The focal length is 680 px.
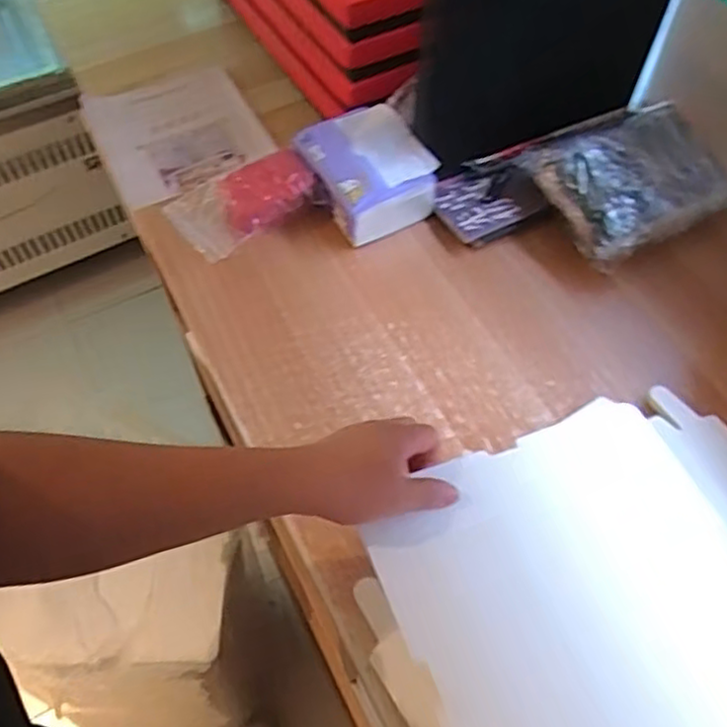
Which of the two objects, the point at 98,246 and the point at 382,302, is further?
the point at 98,246

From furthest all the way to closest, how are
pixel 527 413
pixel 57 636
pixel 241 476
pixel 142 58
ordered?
1. pixel 142 58
2. pixel 57 636
3. pixel 527 413
4. pixel 241 476

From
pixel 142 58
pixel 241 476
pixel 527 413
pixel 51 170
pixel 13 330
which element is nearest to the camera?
pixel 241 476

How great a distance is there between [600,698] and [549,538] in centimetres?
10.1

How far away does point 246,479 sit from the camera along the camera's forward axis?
412mm

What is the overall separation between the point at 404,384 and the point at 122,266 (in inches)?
45.91

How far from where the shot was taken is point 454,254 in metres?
0.71

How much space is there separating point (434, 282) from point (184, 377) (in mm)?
1053

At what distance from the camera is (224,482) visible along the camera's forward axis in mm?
408

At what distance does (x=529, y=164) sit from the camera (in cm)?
71.2

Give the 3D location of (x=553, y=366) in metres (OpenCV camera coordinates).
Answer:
(0.178, 0.003, 0.637)

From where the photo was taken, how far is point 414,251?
2.323 ft

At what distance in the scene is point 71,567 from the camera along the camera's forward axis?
382 millimetres

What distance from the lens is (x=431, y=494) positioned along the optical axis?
1.542 feet

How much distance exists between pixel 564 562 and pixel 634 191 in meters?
0.39

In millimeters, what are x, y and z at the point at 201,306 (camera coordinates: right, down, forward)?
(-154, -54, 648)

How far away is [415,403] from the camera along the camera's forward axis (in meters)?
0.61

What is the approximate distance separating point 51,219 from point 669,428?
4.327 feet

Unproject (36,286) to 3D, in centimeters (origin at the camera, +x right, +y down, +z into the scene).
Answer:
(-74.6, -17.5, 155.0)

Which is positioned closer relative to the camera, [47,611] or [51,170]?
[47,611]

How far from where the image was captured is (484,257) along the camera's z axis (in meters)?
0.70

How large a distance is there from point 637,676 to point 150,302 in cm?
138.7

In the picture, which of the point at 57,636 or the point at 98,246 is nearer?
the point at 57,636
